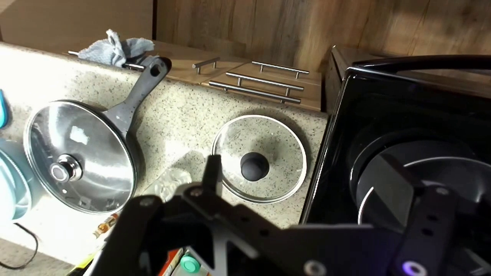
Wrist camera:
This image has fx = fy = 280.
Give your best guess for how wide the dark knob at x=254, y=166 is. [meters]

Something like 0.053 meters.

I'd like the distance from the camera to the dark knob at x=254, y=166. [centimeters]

Around 50.5 centimeters.

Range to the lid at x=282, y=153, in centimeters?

Maybe 54.2 centimeters.

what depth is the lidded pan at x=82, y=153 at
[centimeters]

Depth: 57.1 centimeters.

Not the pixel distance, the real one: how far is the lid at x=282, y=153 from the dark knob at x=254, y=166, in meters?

Somewhere around 0.070 meters.

